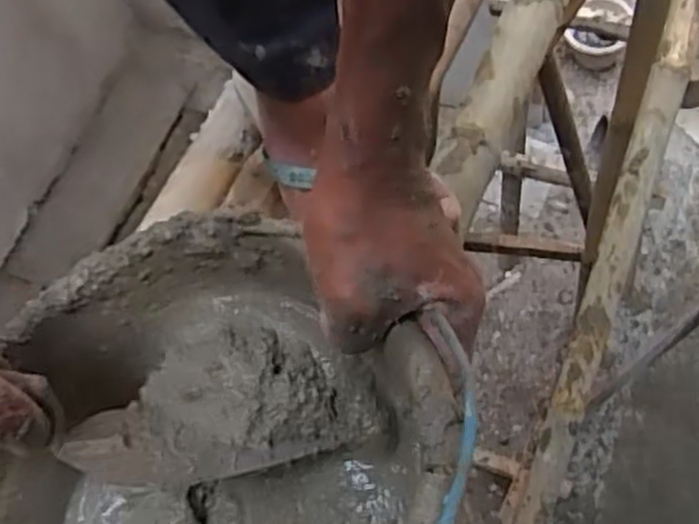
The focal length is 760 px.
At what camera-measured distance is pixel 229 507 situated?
49.3 centimetres

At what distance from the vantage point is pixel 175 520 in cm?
47.4

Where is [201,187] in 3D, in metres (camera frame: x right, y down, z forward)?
(-0.127, -0.063, 0.717)

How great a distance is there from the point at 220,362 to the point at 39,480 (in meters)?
0.145

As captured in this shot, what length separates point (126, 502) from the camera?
49.2 centimetres

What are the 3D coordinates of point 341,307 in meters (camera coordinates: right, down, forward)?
(-0.002, 0.021, 0.344)

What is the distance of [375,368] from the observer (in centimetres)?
45.3

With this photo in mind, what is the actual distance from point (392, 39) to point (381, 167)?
2.06 inches

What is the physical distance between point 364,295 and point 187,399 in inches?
6.16

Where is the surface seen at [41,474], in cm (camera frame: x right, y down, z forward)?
(-18.6, 13.2, 48.7)

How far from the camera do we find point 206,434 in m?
0.428

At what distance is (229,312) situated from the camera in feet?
1.531

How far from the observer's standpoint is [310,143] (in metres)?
0.640

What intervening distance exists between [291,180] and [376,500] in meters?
0.295

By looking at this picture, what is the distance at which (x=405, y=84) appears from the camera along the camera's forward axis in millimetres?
323

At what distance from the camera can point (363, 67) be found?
0.328 meters

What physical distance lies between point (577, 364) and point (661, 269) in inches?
67.12
